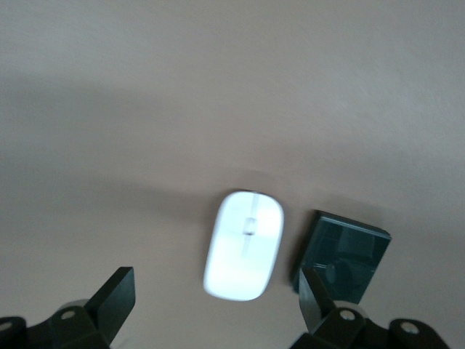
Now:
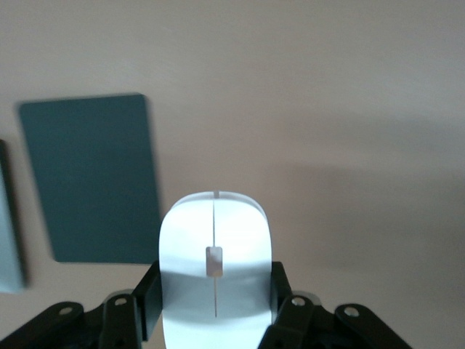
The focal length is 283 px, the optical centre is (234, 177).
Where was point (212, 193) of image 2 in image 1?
moved
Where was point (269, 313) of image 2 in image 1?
moved
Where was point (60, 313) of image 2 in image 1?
on the gripper
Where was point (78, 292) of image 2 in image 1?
out of view
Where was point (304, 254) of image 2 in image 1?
[58, 147]
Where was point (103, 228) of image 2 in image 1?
out of view
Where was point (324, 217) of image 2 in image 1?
[80, 93]
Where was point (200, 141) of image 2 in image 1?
out of view
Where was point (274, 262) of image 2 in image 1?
on the gripper
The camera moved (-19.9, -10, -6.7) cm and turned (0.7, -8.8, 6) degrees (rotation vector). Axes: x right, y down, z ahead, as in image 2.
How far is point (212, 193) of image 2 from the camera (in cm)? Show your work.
Same point in image 1: it moved, so can't triangulate
Depth ≈ 13.8 cm
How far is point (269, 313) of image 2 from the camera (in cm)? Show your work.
Same point in image 1: it moved, so can't triangulate
Depth ≈ 14.0 cm
